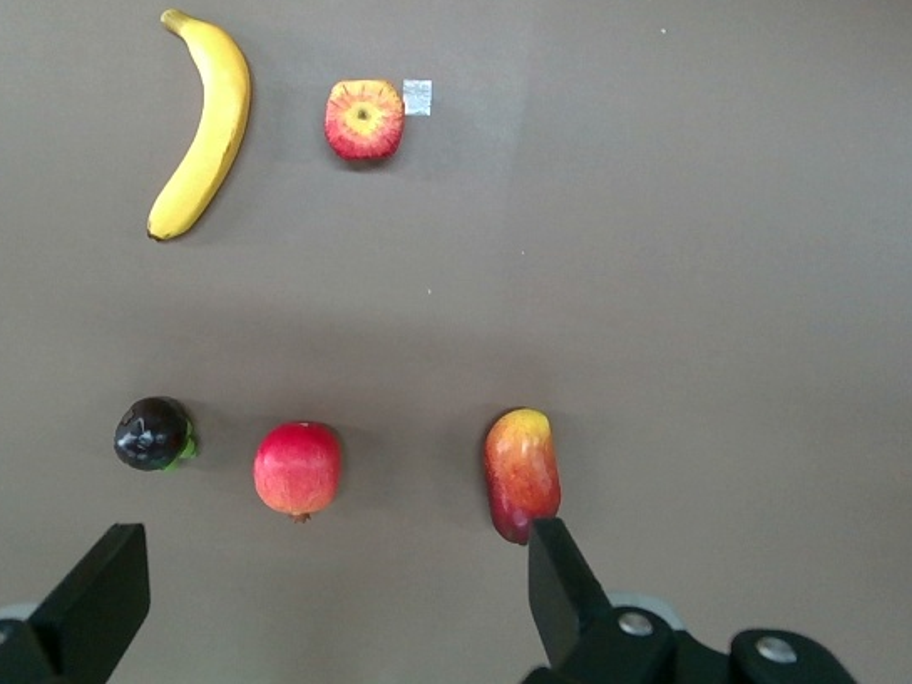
As a diptych made by cutting this image in two, which panel shows the banana, right or left?

left

After a horizontal flip of this frame, like a selfie preview, where would the banana appear: left or right?

right

Suppose a tracker confused the two and placed the fruit at pixel 517,454 at the apple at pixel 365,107's location. In the image, is its error toward the left or right?

left

In image pixel coordinates, with x growing rightward, does the fruit at pixel 517,454 have a smaller x value than the apple?

no

